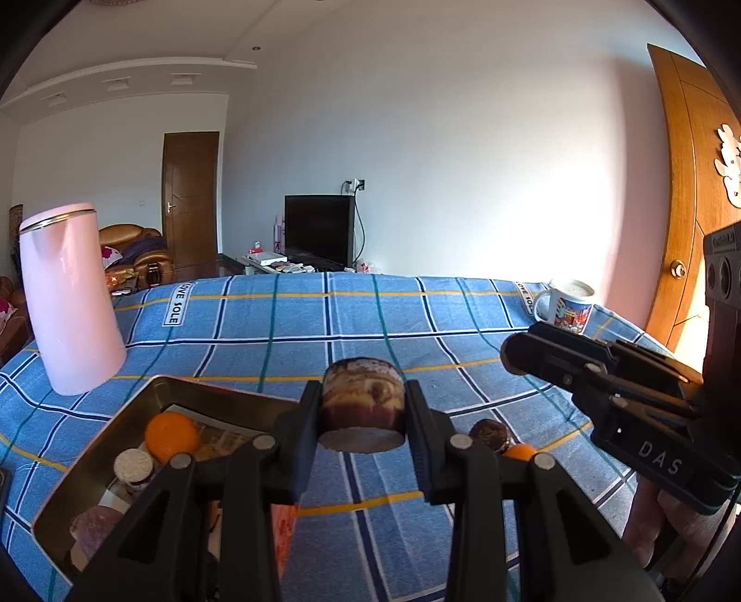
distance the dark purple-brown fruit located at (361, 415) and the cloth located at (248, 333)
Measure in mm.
306 mm
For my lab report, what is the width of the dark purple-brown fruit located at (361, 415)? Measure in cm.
3.0 cm
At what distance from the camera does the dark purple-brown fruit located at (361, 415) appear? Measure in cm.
9.3 cm
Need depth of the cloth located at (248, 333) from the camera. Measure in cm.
35.8 cm
